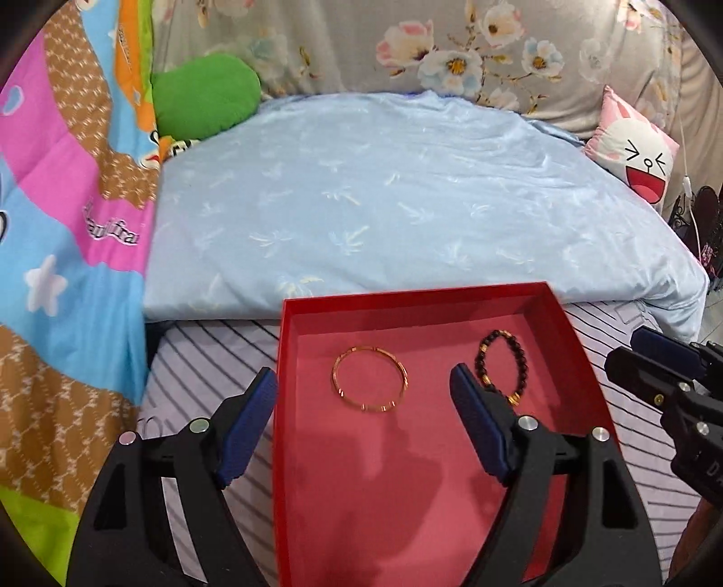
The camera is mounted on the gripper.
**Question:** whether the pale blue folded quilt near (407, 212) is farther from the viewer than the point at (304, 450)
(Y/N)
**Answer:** Y.

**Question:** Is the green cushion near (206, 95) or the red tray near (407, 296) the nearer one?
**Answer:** The red tray.

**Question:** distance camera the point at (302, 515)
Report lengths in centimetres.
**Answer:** 14.4 centimetres.

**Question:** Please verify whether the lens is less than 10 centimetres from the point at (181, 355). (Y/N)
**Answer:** N.

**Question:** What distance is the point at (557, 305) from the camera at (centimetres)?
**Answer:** 20.6 centimetres.

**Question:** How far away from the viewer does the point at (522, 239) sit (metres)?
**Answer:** 0.286 metres.

